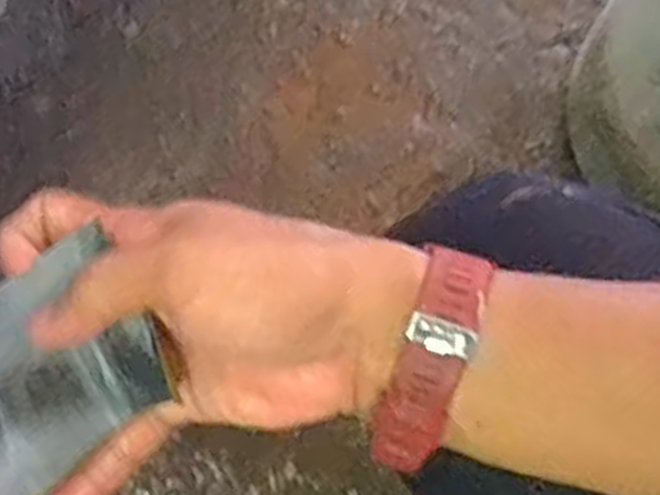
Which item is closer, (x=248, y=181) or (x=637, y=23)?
(x=637, y=23)

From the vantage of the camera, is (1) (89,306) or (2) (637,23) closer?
(1) (89,306)

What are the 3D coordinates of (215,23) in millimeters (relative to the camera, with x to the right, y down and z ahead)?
(-93, -181, 788)

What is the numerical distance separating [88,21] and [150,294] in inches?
20.72

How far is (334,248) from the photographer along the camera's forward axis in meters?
0.32

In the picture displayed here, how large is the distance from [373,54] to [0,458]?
524 millimetres

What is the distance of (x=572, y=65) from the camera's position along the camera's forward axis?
0.78m

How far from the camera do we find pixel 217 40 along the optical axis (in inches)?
30.99

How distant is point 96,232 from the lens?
0.33 meters

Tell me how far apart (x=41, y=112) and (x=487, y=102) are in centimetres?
35.4

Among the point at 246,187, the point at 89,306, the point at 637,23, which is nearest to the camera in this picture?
the point at 89,306

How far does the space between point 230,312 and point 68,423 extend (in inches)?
3.48

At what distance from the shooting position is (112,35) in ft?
2.57

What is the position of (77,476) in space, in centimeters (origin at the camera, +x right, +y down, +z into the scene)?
(-9.6, 8.8, 36.4)

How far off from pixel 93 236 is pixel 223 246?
5.3cm

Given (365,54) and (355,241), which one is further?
(365,54)

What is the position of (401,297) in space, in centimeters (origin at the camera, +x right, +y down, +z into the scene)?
(2.3, 1.6, 32.6)

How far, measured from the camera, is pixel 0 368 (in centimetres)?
34.3

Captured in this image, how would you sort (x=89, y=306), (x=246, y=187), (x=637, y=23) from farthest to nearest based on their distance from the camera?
1. (x=246, y=187)
2. (x=637, y=23)
3. (x=89, y=306)

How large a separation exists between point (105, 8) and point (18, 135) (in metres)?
0.13

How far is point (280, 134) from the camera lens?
2.483 feet

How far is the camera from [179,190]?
751 mm

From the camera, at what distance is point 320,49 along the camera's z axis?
0.78m
